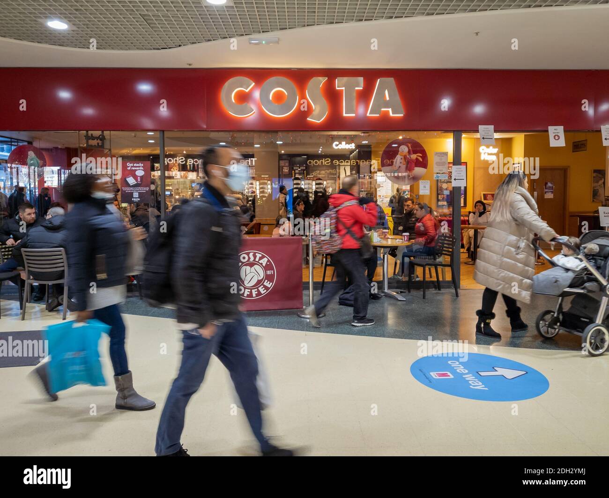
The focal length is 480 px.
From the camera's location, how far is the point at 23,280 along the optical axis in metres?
7.00

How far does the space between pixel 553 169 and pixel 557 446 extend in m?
11.7

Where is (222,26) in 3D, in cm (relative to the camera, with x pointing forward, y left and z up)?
(583, 100, 269)

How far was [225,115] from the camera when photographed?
24.7 ft

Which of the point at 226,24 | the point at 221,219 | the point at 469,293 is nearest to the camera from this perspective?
the point at 221,219

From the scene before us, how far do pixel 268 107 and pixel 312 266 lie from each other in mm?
2764

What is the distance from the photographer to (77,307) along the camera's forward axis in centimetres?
289

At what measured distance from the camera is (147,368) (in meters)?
4.16

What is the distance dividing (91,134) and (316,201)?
3.71 metres

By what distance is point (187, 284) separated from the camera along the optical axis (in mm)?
2133

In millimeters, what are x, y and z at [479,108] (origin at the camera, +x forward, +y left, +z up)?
(7617, -2778, 2226)

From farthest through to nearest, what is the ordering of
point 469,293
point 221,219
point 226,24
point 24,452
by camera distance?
point 469,293
point 226,24
point 24,452
point 221,219

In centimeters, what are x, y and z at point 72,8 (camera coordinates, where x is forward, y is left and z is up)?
(525, 253, 262)

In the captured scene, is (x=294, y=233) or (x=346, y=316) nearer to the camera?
(x=346, y=316)

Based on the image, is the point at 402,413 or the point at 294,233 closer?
the point at 402,413

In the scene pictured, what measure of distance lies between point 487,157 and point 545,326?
346 inches

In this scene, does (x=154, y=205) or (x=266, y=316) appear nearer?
(x=266, y=316)

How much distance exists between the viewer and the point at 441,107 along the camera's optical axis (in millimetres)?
7605

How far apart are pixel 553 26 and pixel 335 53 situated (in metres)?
2.73

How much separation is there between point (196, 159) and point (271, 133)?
1315mm

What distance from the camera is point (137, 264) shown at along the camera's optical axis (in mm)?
3357

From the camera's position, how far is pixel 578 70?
7.65m

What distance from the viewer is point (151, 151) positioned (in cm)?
762
